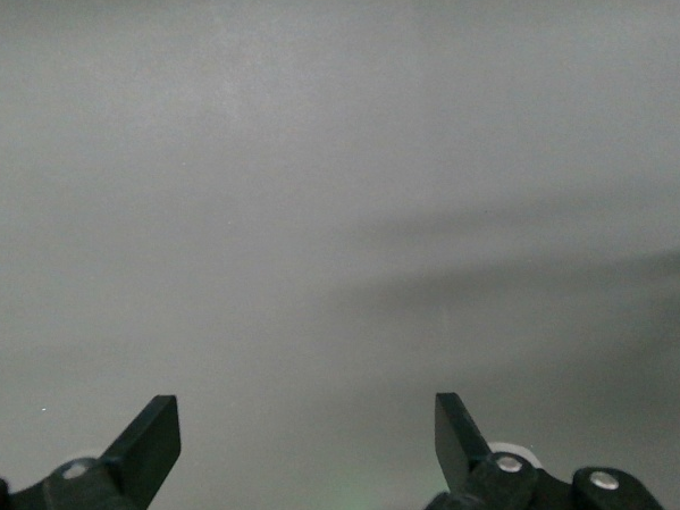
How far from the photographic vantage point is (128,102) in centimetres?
49.7

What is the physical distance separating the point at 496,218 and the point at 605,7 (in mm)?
246

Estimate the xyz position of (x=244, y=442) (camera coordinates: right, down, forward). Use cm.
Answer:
(-13.5, 26.6, 62.0)

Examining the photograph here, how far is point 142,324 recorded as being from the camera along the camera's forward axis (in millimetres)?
572

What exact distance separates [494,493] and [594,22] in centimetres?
53.6

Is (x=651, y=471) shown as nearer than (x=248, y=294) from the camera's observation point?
No

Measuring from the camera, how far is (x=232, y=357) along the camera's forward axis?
22.97 inches

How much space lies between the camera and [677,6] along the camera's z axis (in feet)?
1.524

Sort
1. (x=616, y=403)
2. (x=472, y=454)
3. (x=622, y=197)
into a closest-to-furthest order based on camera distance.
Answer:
(x=472, y=454) → (x=622, y=197) → (x=616, y=403)

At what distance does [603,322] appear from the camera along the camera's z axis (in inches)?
22.18

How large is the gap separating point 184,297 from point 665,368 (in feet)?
2.095

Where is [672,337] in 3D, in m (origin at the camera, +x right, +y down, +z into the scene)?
(0.431, 0.107, 0.569)

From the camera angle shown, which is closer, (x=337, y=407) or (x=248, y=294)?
(x=248, y=294)

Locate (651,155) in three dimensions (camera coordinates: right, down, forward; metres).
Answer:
(0.358, -0.115, 0.506)

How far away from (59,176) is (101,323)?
0.630ft

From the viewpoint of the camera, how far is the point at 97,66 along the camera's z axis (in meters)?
0.486

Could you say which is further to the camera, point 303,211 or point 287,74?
point 303,211

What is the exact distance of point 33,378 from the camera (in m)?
0.596

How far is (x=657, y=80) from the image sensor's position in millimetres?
484

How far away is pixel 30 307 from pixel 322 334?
38.5cm

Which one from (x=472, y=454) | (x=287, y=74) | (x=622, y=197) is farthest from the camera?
(x=622, y=197)

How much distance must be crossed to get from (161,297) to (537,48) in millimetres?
530

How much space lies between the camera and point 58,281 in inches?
21.92
